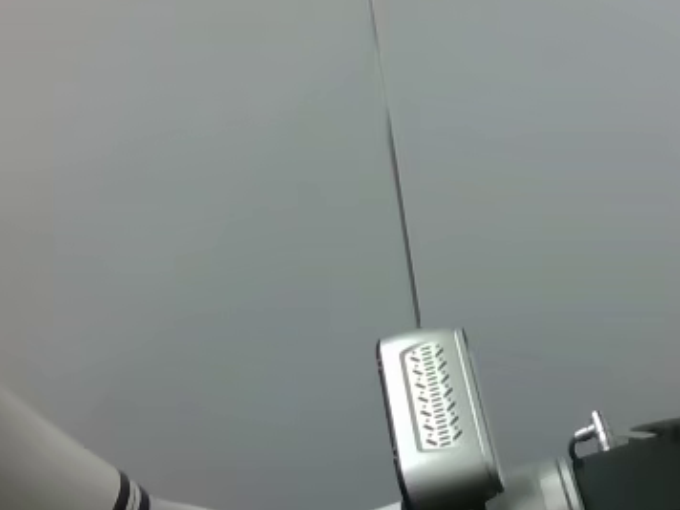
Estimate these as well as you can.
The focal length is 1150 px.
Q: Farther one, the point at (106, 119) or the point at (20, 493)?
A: Looks like the point at (106, 119).
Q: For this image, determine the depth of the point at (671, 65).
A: Maybe 79.3cm.
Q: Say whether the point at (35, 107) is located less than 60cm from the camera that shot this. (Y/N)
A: N
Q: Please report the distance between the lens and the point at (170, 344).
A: 75.1cm, roughly.
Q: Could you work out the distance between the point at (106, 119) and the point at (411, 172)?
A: About 20.0cm apart.
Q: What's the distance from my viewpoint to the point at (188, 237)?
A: The depth is 75.9cm.
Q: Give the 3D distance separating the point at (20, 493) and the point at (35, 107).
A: About 34.2cm apart.
